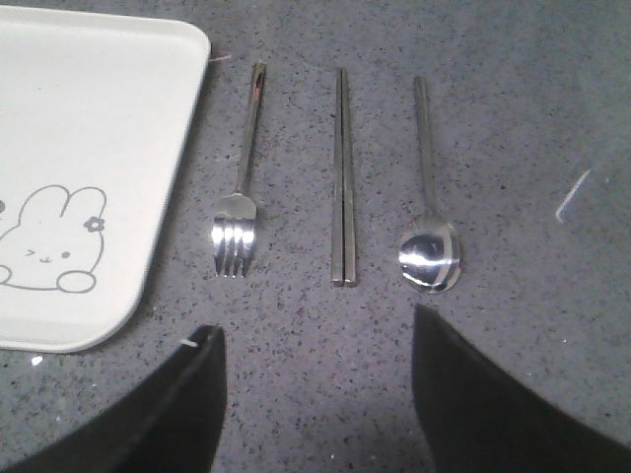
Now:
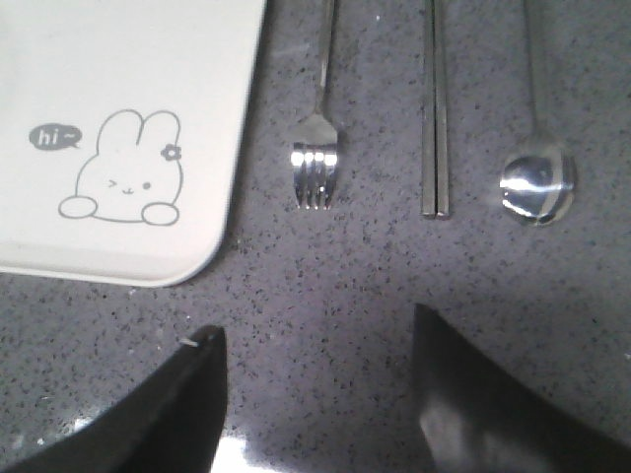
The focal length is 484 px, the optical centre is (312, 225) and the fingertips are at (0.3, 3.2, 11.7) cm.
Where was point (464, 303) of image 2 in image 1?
[370, 362]
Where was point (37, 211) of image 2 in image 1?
out of view
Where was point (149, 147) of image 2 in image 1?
[72, 219]
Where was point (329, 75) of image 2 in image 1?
[251, 162]
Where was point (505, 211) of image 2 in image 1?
[404, 280]
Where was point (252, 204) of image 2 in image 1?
[172, 273]
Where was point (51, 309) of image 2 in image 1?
out of view
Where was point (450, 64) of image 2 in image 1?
[356, 157]
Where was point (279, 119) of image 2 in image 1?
[203, 197]
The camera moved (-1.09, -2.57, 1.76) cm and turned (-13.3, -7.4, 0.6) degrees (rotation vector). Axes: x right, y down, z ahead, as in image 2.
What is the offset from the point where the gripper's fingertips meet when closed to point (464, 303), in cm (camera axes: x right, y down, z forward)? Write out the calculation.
Match in image 1: (370, 362)
Lens distortion: small
With the camera's turn undone = (370, 362) rotated by (13.3, 7.4, -0.6) degrees = (432, 247)
Shift in y = 247 - 303 = -56 px
Pixels from centre = 247 - 225 = 22 px
Depth = (focal length * move down - pixels from centre * move ahead) / shift = (484 * (-2.57) - 22 * 1.76) / (-56) = (-1243.88 - 38.72) / (-56) = -1282.6 / (-56) = 22.9 cm
Right of the camera = (x - centre x) * depth / focal length = (464 - 312) * 22.9 / 484 = 7.2 cm
Down from the camera = (y - centre y) * depth / focal length = (303 - 225) * 22.9 / 484 = 3.7 cm
Offset = (right, down, depth) - fingertips = (7.2, 3.7, 22.9) - (0.3, 3.2, 11.7) = (6.9, 0.5, 11.2) cm
Between the fingers? no
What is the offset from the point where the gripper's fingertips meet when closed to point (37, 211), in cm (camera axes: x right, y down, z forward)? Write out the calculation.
Match in image 1: out of view, so can't triangulate
Depth ≈ 27.0 cm
Right of the camera ≈ -15.1 cm
Down from the camera ≈ -0.8 cm
Offset = (right, down, depth) - fingertips = (-15.1, -0.8, 27.0) - (0.3, 3.2, 11.7) = (-15.4, -4.0, 15.3) cm
Between the fingers? no
